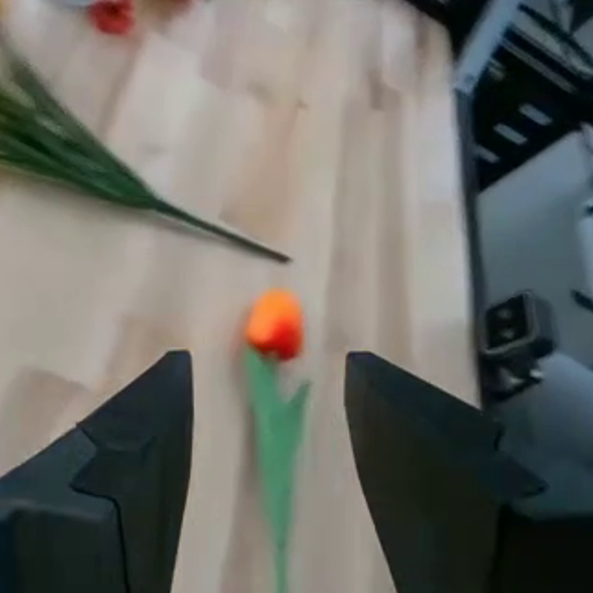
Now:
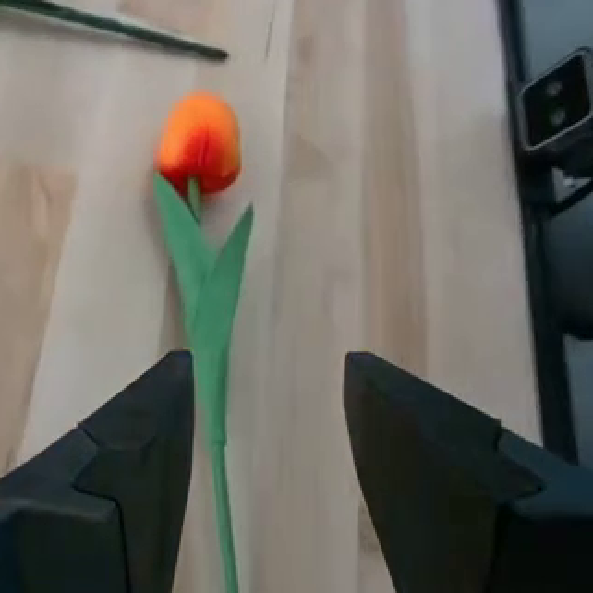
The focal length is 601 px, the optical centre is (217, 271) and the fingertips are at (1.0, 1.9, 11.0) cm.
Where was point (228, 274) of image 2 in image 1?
[292, 418]
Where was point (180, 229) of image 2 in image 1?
[263, 386]
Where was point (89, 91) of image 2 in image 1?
[199, 278]
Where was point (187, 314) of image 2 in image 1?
[263, 448]
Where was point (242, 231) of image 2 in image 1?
[304, 392]
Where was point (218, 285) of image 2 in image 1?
[285, 426]
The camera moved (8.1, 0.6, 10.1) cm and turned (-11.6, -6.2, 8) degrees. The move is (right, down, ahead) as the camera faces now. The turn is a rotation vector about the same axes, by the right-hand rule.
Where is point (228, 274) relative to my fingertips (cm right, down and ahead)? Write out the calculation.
In image 1: (292, 418)
Lens distortion: small
Without the rotation = (292, 418) rotated by (11.6, 6.2, -8) degrees = (368, 279)
Disparity in x = 368 − 228 = 140 px
Pixels from centre = 368 − 217 = 151 px
Depth = (focal length × move right − pixels from centre × move ahead) ÷ disparity = (601 × 8.1 − 151 × 10.1) ÷ 140 = (4868.1 − 1525.1) ÷ 140 = 3343 ÷ 140 = 23.9 cm
Right of the camera = (x − centre x) × depth ÷ focal length = (228 − 217) × 23.9 ÷ 601 = 0.4 cm
Down from the camera = (y − centre y) × depth ÷ focal length = (274 − 271) × 23.9 ÷ 601 = 0.1 cm
Offset = (right, down, depth) − fingertips = (0.4, 0.1, 23.9) − (1.0, 1.9, 11.0) = (-0.6, -1.8, 12.9) cm
If I closed now, would that point be between the fingertips? no
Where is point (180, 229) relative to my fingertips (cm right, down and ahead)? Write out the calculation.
In image 1: (263, 386)
Lens distortion: small
Without the rotation = (263, 386) rotated by (11.6, 6.2, -8) degrees = (335, 252)
Disparity in x = 335 − 180 = 155 px
Pixels from centre = 335 − 217 = 118 px
Depth = (focal length × move right − pixels from centre × move ahead) ÷ disparity = (601 × 8.1 − 118 × 10.1) ÷ 155 = (4868.1 − 1191.8) ÷ 155 = 3676.3 ÷ 155 = 23.7 cm
Right of the camera = (x − centre x) × depth ÷ focal length = (180 − 217) × 23.7 ÷ 601 = -1.5 cm
Down from the camera = (y − centre y) × depth ÷ focal length = (229 − 271) × 23.7 ÷ 601 = -1.7 cm
Offset = (right, down, depth) − fingertips = (-1.5, -1.7, 23.7) − (1.0, 1.9, 11.0) = (-2.5, -3.6, 12.7) cm
If I closed now, would that point be between the fingertips? no
